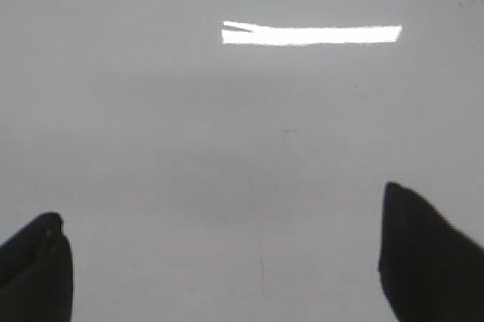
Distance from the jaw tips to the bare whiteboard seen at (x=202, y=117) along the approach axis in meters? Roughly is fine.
about 0.23 m
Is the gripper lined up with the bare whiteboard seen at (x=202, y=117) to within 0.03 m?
no
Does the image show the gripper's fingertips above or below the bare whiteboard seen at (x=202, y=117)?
below
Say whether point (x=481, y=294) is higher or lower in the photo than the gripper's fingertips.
lower
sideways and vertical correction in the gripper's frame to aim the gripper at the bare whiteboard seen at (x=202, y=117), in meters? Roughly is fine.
0.02 m to the left, 0.06 m down
